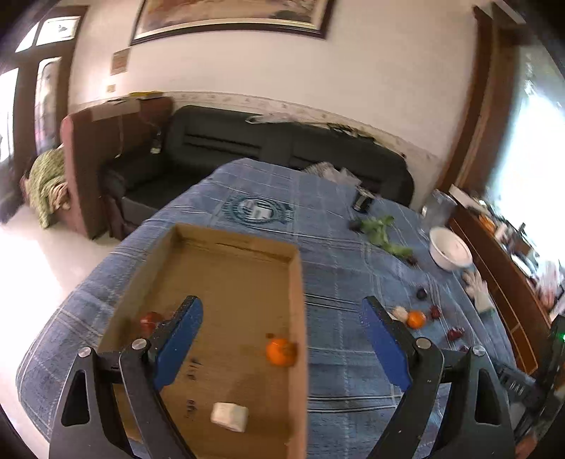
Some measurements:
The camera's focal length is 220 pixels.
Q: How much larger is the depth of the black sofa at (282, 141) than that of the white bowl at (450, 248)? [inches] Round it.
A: 32 inches
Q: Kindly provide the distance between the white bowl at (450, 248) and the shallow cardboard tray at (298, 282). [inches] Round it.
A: 20 inches
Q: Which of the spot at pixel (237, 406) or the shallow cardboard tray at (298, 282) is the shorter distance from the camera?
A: the spot at pixel (237, 406)
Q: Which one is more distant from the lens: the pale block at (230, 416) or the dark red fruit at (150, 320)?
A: the dark red fruit
